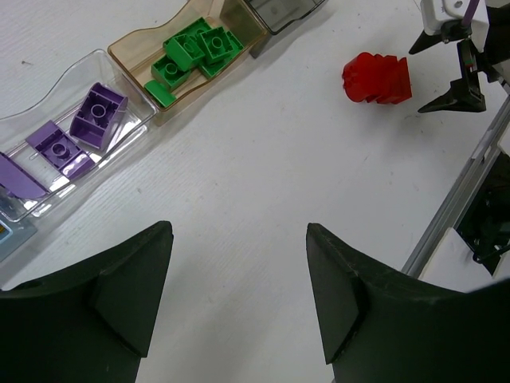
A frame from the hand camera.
To reach the purple lego @ (x=100, y=115) starting at the green brick @ (x=181, y=48), which would be the wrong way to move in the image, right or left?
Right.
Does dragging the green lego @ (x=165, y=71) leftward take it away from the middle of the image?
Yes.
Which side of the purple lego @ (x=100, y=115), left or right as the camera sees it, would you poke so that it slides farther from the green brick @ (x=181, y=48)?
Right.
